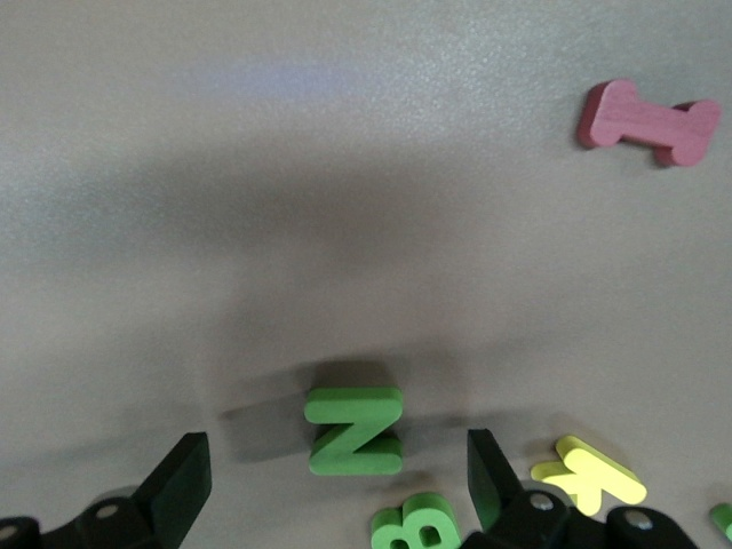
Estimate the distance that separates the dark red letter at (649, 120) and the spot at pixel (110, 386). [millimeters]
~189 mm.
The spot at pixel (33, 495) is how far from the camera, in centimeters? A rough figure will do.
~17 cm.
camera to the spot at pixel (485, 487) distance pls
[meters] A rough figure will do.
~0.12 m.
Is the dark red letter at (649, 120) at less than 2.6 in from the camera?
No.
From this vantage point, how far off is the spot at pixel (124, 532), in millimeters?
~94 mm.
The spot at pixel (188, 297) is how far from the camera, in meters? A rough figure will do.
~0.14 m.
